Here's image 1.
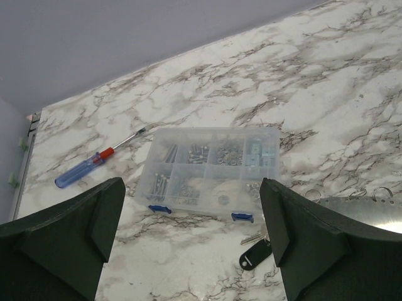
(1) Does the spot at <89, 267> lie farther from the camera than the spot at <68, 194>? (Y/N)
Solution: N
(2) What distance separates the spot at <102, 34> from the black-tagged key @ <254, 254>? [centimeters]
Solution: 52.8 centimetres
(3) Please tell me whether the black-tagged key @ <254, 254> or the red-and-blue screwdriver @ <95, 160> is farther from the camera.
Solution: The red-and-blue screwdriver
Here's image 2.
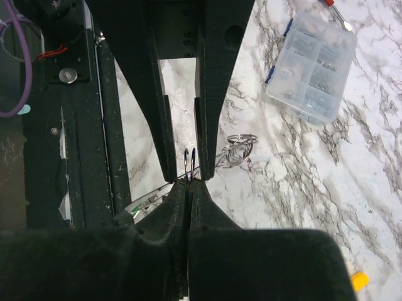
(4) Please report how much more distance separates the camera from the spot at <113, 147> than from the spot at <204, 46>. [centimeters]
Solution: 31.4 centimetres
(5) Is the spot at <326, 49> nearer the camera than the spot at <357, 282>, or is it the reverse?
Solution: The spot at <357, 282>
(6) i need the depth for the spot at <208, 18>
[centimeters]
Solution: 9.4 centimetres
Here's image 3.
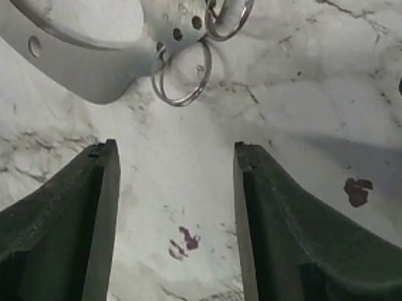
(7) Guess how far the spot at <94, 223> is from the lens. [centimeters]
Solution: 11.7 centimetres
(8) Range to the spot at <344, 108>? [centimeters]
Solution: 14.6 centimetres
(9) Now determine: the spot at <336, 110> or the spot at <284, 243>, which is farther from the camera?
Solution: The spot at <336, 110>
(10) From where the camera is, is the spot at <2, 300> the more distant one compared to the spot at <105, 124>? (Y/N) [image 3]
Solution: N
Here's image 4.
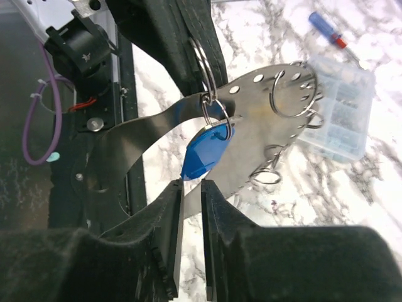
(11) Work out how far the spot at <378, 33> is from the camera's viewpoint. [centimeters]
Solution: 59.9 centimetres
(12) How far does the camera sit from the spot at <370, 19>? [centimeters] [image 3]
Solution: 13.2 centimetres
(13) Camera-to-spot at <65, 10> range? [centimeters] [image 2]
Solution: 37.5 centimetres
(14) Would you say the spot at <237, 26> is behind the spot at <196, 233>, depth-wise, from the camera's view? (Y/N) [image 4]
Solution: Y
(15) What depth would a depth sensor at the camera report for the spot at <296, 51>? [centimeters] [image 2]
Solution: 46.4 centimetres
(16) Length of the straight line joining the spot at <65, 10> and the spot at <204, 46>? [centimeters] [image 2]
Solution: 38.9 centimetres
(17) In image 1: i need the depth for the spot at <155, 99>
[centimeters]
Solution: 52.8 centimetres
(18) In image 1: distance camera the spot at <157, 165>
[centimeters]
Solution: 38.7 centimetres
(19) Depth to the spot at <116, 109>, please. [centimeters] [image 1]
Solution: 54.3 centimetres
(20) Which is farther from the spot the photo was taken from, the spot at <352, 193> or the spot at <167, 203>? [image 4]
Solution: The spot at <352, 193>
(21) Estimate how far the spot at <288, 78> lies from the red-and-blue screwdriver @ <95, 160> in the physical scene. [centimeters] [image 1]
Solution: 39.4 centimetres
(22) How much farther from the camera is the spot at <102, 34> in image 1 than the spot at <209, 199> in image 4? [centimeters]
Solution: 42.5 centimetres
